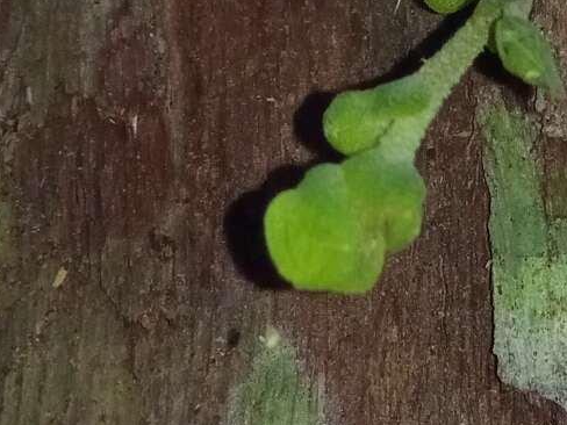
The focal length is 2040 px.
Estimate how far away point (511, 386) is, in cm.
22.1
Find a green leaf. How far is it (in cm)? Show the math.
Pixel: (344, 222)
Edges: (275, 264), (418, 174)
Apparent span = √((418 − 275)² + (264 − 174)²) = 169 px
Real span ≈ 1.6 cm
Distance from the camera = focal length × real span / apparent span = 2040 × 1.6 / 169 = 19.3 cm
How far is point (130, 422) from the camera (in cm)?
21.7
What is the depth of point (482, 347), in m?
0.222
